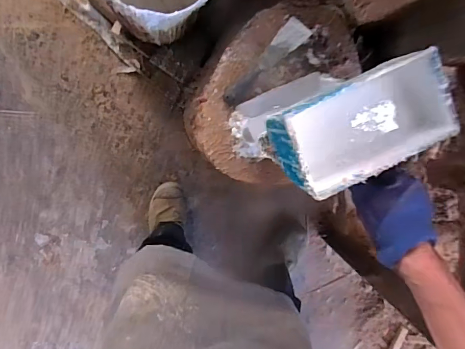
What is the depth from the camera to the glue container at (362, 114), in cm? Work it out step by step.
Edge pixels: (276, 162), (449, 81)
Real span across the view ≈ 21.9 cm
Span in pixels = √((449 − 276)² + (162 − 81)²) = 191 px
Focal length ≈ 390 px
Distance from the camera = focal length × real span ÷ span in pixels = 390 × 21.9 ÷ 191 = 44.7 cm
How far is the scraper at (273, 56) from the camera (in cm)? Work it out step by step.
Edge pixels: (304, 23), (228, 105)
Real span across the view ≈ 19.6 cm
Span in pixels = √((304 − 228)² + (105 − 23)²) = 112 px
Distance from the camera = focal length × real span ÷ span in pixels = 390 × 19.6 ÷ 112 = 68.3 cm
